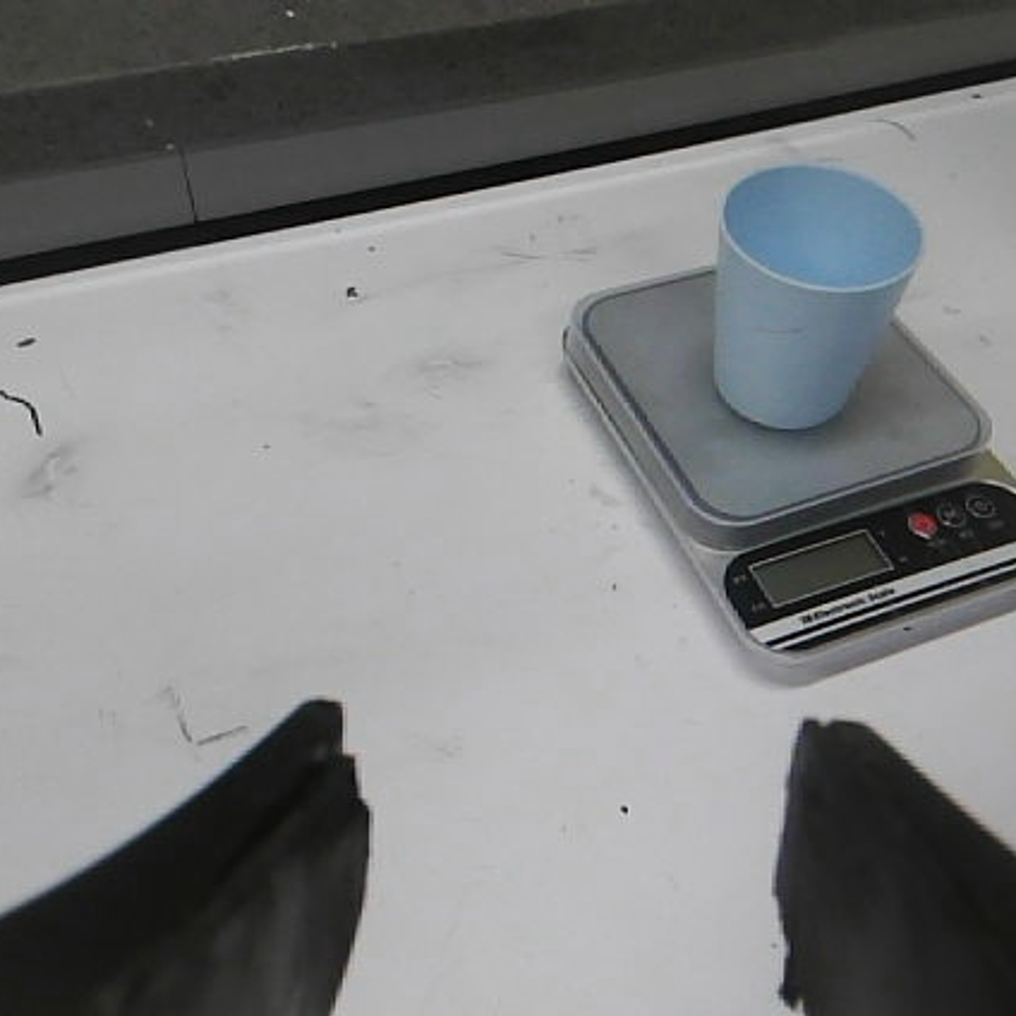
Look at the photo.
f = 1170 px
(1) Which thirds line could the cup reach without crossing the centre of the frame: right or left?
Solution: right
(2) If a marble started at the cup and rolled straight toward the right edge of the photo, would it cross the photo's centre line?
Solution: no
